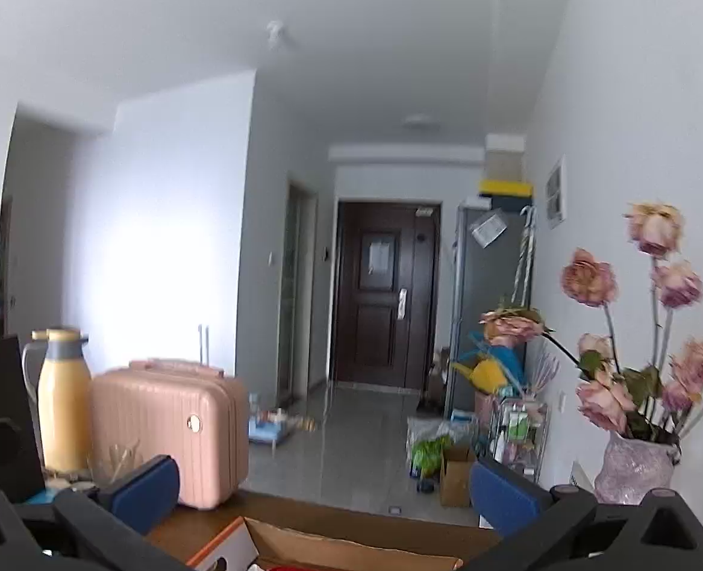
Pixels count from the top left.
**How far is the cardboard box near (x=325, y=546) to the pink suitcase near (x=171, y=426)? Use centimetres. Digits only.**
34.1

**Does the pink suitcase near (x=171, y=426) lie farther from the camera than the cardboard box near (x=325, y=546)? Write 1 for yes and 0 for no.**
1

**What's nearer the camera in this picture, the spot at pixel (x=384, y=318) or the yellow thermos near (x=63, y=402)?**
yellow thermos near (x=63, y=402)

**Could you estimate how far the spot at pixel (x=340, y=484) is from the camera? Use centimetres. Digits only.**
247.4

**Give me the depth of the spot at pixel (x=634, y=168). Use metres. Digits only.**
1.112

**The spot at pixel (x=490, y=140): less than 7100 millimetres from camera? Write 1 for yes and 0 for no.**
1

